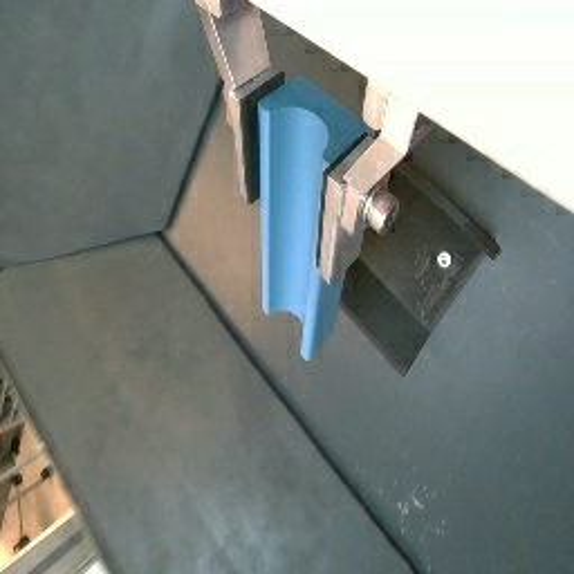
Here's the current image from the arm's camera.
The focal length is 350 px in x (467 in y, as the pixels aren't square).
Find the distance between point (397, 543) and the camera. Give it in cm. About 34.9 cm
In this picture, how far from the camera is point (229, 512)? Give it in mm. About 348 mm
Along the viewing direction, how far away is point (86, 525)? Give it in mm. About 346 mm
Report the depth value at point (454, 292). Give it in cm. About 29.2 cm
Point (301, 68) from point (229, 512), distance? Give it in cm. About 33.6 cm
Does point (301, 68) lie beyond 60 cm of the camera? No
